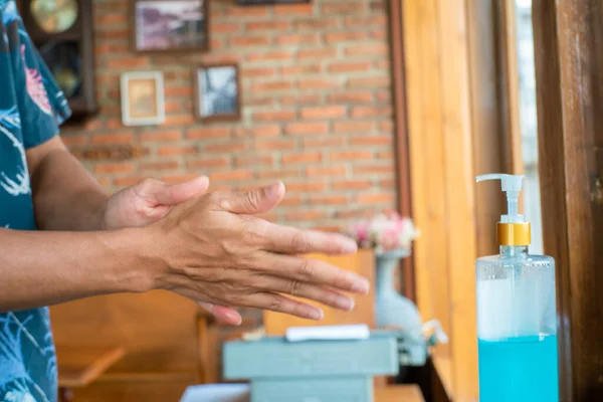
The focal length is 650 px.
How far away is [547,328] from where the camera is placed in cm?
58

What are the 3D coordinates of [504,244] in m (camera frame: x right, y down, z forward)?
(0.18, 0.04, 0.59)

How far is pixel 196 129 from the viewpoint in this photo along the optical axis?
3.58 meters

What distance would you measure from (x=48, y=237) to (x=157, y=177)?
9.51ft

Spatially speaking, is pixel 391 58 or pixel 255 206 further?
pixel 391 58

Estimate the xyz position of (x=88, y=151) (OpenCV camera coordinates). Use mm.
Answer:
(-1170, -274, 3600)

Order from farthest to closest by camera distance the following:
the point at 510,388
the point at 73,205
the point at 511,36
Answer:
the point at 511,36, the point at 73,205, the point at 510,388

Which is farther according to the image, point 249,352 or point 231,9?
point 231,9

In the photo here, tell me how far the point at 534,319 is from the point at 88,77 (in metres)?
3.30

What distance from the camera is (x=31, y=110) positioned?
1050mm

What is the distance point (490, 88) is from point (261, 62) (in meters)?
2.32

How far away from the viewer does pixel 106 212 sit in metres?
0.95

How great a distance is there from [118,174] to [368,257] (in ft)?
6.16

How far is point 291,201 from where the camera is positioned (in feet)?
11.6

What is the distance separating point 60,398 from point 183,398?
141 cm

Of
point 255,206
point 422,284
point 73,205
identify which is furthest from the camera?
point 422,284

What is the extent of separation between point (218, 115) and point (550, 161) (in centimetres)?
293

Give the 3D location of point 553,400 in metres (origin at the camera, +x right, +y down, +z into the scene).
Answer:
(0.22, 0.17, 0.57)

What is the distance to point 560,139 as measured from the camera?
708 millimetres

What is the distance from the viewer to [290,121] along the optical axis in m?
3.55

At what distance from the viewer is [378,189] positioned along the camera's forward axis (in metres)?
3.52

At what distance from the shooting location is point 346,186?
3.53 m

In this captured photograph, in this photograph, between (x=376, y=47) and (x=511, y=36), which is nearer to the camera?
(x=511, y=36)
